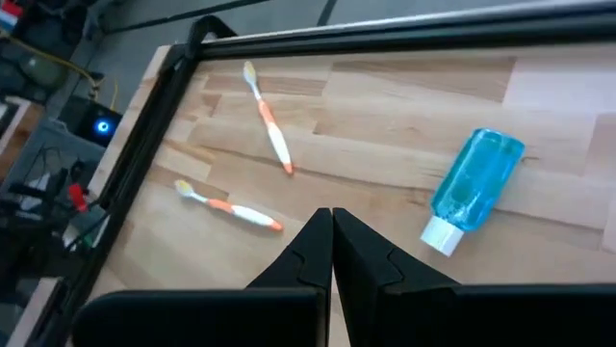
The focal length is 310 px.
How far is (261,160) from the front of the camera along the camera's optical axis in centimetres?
35.5

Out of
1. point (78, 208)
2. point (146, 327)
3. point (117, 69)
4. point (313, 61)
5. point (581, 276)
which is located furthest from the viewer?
point (117, 69)

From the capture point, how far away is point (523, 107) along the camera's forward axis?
8.81 inches

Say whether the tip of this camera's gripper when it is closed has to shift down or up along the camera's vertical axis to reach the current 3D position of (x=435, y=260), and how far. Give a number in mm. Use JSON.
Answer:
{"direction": "down", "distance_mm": 46}

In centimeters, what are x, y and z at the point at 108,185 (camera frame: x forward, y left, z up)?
(49.5, 31.5, -2.5)

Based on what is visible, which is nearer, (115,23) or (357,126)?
(357,126)

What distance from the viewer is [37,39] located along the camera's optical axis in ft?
11.545

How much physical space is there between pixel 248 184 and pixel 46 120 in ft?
4.158

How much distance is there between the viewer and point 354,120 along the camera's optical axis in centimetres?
30.2

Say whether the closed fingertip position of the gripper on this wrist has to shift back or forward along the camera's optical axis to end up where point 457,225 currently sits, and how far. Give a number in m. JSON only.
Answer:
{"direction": "forward", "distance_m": 0.091}

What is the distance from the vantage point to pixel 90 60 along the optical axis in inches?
151.68

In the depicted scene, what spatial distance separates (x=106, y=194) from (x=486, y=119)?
522mm

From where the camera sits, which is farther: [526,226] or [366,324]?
[526,226]

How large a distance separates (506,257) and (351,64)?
0.227 meters

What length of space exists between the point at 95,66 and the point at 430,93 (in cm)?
439.4

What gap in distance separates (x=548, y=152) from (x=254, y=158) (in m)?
0.271

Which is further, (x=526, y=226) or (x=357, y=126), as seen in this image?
(x=357, y=126)

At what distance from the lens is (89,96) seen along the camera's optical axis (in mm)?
3354

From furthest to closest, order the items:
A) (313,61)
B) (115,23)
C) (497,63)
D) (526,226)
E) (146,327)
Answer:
(115,23) > (313,61) > (497,63) > (526,226) > (146,327)

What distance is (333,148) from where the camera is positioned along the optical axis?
0.999 ft

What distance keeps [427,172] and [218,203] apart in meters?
0.231

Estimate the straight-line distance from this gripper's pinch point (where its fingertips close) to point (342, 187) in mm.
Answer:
177

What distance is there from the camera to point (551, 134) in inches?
8.22

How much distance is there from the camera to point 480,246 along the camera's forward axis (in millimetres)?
209

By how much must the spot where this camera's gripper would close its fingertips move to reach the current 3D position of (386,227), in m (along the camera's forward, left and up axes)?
(0.140, -0.053, -0.028)

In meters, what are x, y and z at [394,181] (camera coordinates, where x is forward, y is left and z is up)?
(0.259, -0.073, -0.010)

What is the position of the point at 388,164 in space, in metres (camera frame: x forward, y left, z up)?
(0.267, -0.070, 0.005)
